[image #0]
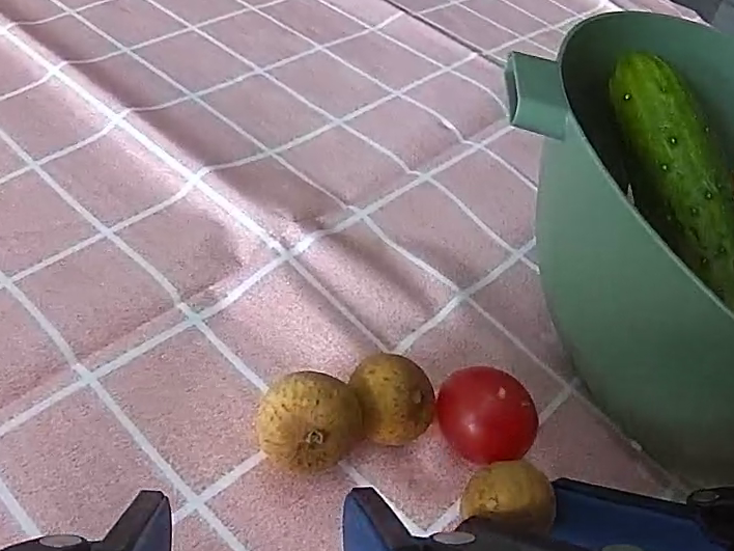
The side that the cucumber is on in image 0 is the right.
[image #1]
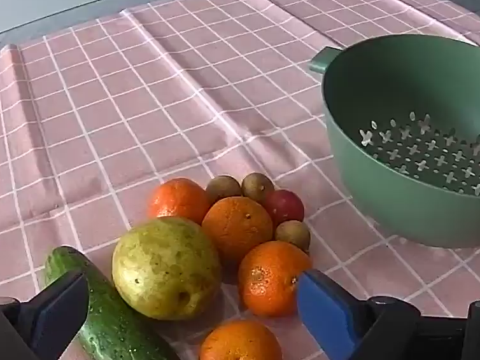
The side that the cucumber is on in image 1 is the left.
